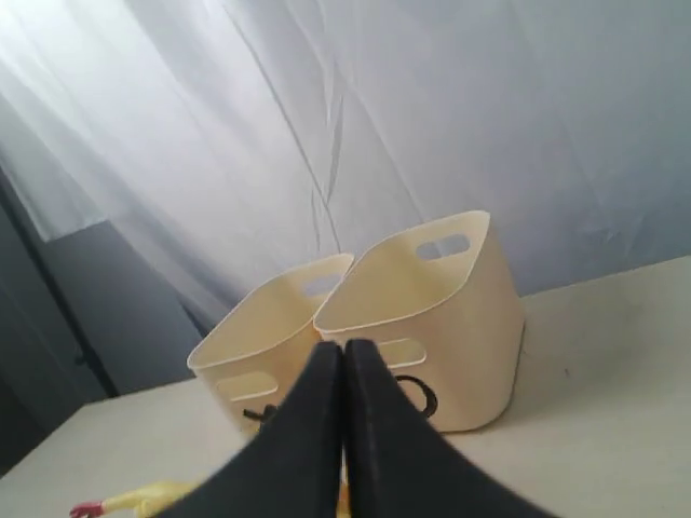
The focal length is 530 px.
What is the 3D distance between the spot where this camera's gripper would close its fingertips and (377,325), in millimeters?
378

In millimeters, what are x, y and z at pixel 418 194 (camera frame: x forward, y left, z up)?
(863, -121, 67)

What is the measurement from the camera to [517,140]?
0.77 m

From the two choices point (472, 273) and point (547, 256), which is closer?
point (472, 273)

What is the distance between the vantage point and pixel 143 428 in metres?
0.90

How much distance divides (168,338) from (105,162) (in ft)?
1.42

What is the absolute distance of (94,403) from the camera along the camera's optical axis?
115.3 cm

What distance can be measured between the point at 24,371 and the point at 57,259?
0.33 meters

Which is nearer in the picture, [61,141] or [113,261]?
[61,141]

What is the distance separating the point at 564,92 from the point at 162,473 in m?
0.75

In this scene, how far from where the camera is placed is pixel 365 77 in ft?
2.67

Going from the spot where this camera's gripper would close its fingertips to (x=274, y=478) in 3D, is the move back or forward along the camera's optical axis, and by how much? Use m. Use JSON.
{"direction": "back", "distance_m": 0.053}

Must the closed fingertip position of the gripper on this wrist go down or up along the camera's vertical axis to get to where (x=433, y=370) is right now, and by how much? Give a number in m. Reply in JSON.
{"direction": "down", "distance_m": 0.094}

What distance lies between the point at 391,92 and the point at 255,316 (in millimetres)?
392

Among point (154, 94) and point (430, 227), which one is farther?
point (154, 94)

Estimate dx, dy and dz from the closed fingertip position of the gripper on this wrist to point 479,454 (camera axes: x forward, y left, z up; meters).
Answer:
(0.373, -0.126, -0.169)

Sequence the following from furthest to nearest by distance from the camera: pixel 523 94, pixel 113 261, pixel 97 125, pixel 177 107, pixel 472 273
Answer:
1. pixel 113 261
2. pixel 97 125
3. pixel 177 107
4. pixel 523 94
5. pixel 472 273

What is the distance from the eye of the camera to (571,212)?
2.569 feet

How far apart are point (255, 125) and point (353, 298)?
0.42 meters

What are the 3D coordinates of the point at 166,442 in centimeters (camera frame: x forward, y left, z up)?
(81.3, 26.8, -31.4)

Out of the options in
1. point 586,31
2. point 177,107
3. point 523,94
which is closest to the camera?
point 586,31

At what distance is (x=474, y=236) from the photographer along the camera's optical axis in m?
0.67

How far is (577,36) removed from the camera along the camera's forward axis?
688 mm

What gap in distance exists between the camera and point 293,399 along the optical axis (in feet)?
0.29

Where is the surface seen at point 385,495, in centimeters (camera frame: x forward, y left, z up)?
(6.3, -0.5, -3.0)

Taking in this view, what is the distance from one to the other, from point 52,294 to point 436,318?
3.436 feet

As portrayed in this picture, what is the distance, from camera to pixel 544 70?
718 millimetres
